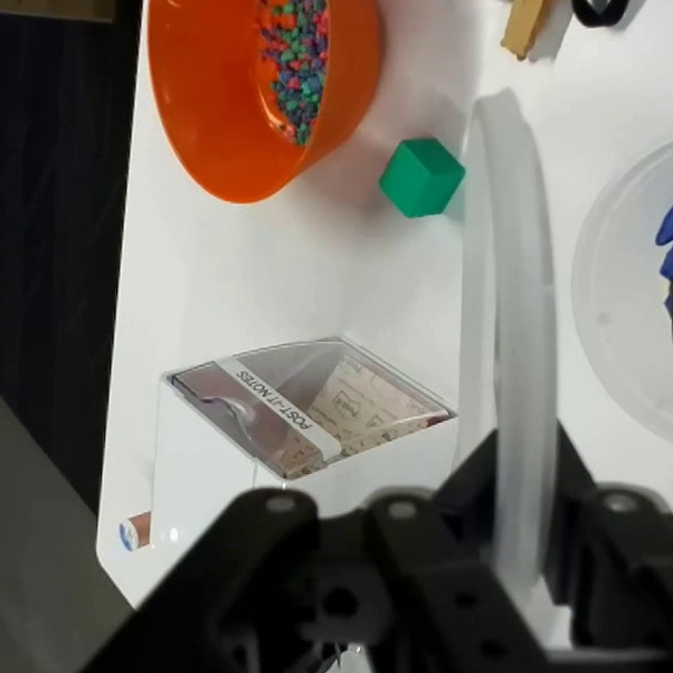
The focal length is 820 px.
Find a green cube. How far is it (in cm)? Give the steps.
Position in the image: (422, 177)
Endpoints: (394, 204), (447, 151)
Size in pixels = √((447 − 394)² + (204 − 151)²) = 75 px
Physical size ≈ 4.0 cm
Distance = focal length × physical size / size in pixels = 820 × 4.0 / 75 = 43.7 cm
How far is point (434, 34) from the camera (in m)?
0.435
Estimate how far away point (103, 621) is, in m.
2.819
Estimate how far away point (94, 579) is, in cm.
280.4
